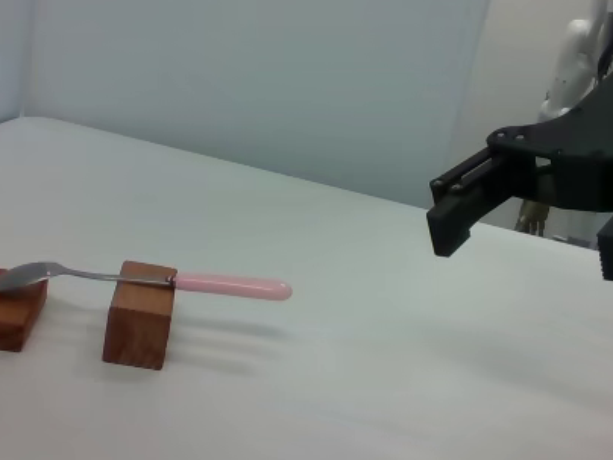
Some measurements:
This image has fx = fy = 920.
Estimate the camera's range to the spot at pixel column 516, row 383. Answer: ~535 mm.
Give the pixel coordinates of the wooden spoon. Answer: I don't see a wooden spoon.
Where in the image do you see the pink spoon, and how far from the camera (in millimeters)? Answer: column 231, row 286, 512 mm
Can you tell how far the spot at pixel column 8, row 169 is from the camera? Answer: ~715 mm.
